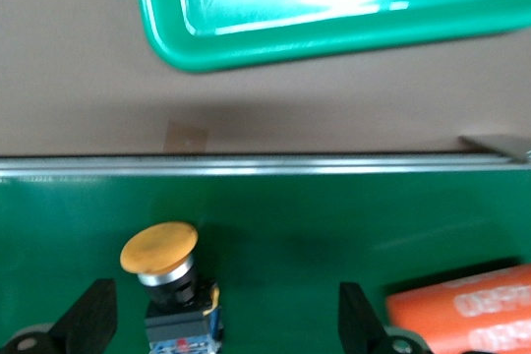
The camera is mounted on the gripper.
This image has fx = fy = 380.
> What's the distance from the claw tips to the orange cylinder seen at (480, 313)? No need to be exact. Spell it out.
one hundred twenty-six millimetres
